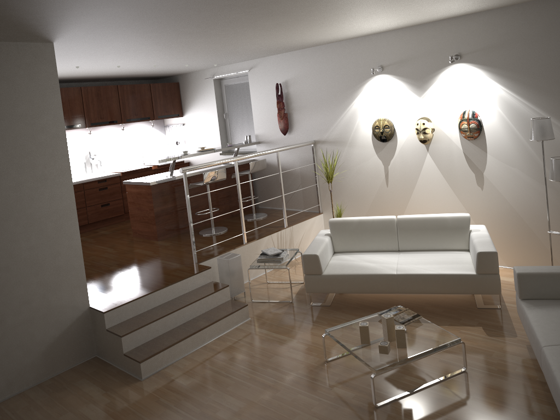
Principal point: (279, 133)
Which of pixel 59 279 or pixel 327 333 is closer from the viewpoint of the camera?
pixel 327 333

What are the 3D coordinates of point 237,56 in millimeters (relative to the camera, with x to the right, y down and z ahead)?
(-607, -1085, 6766)

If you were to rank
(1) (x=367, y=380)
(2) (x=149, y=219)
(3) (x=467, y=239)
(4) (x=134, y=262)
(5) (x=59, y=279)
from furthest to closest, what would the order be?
(2) (x=149, y=219)
(4) (x=134, y=262)
(3) (x=467, y=239)
(5) (x=59, y=279)
(1) (x=367, y=380)

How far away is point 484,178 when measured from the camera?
5.30 meters

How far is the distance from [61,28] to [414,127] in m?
3.99

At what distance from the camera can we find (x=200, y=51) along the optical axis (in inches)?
228

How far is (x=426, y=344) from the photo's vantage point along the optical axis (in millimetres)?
3393

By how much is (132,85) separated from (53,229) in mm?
4297

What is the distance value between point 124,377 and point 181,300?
2.80 feet

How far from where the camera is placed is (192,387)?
3625mm

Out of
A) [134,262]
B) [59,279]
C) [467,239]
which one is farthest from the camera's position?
[134,262]

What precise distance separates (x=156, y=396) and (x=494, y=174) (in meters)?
3.96

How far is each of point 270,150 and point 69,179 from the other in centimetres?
261

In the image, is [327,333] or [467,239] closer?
[327,333]

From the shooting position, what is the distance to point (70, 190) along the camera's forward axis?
4197mm

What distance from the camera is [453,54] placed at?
5373 millimetres

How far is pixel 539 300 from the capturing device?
3.57m

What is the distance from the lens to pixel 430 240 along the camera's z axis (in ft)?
16.1

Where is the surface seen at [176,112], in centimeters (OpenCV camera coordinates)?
(-187, -38, 865)

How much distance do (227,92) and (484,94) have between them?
14.0 ft

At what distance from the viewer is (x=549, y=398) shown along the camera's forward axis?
3.05 meters

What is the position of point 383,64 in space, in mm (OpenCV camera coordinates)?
(1284, -854, 5964)

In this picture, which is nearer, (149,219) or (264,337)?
(264,337)
